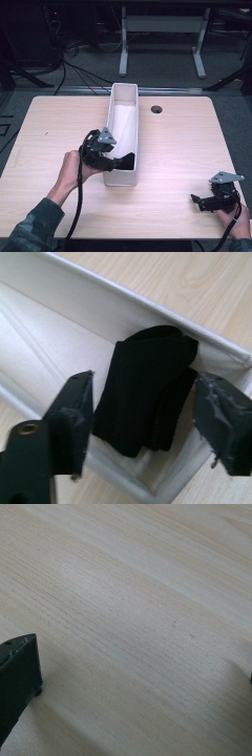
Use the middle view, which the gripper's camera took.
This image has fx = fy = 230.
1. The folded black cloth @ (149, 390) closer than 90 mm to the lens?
no
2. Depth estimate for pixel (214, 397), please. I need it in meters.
0.087 m
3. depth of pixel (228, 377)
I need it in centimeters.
15.5 cm
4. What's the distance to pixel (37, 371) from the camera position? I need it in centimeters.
25.6 cm
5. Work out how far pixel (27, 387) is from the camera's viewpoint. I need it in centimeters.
25.0 cm
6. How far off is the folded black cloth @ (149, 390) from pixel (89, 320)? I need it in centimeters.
11.6 cm
